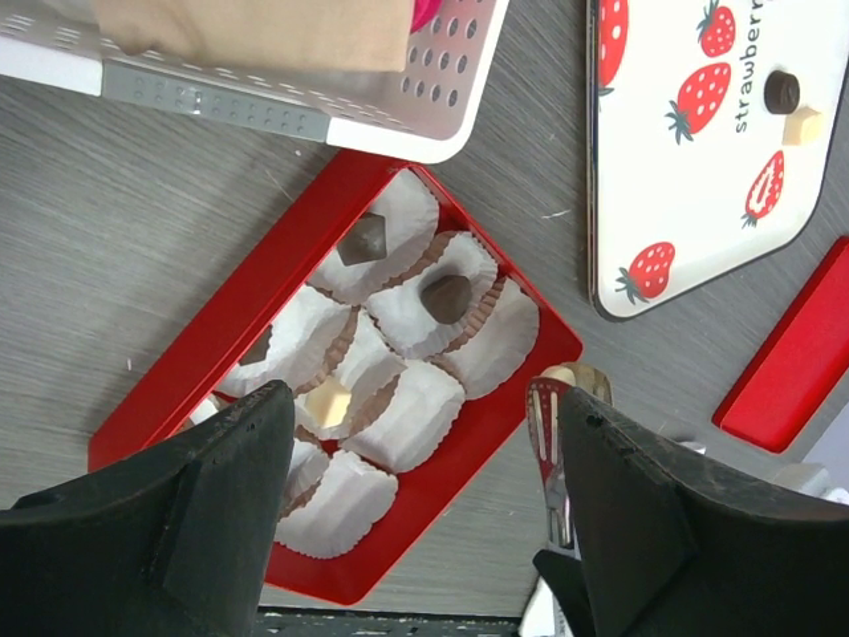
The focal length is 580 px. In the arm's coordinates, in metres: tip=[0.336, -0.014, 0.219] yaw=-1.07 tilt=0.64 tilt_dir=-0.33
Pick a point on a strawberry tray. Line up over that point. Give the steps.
Strawberry tray: pixel (681, 174)
Going straight down, the gripper lands at: (249, 209)
Gap right in the picture ~ 0.326 m
Gap up in the picture ~ -0.012 m, ignoring height (the point only appears above the landing spot because of the viewpoint)
Picture right, in the arm's axes = (cos(yaw), sin(yaw)) = (cos(-1.07), sin(-1.07)) = (0.480, -0.877)
Picture up, in the arm's axes = (-sin(yaw), cos(yaw)) = (0.877, 0.480)
Move = gap right * picture right + gap up * picture up = 0.326 * (0.480, -0.877) + (-0.012) * (0.877, 0.480) = (0.146, -0.292) m
Target = tip + move = (0.336, -0.014) + (0.146, -0.292) = (0.482, -0.306) m
Distance to move = sqrt(0.146**2 + (-0.292)**2) = 0.326 m
Lined up before the move (within 0.02 m)? 0.326 >= 0.02, so no
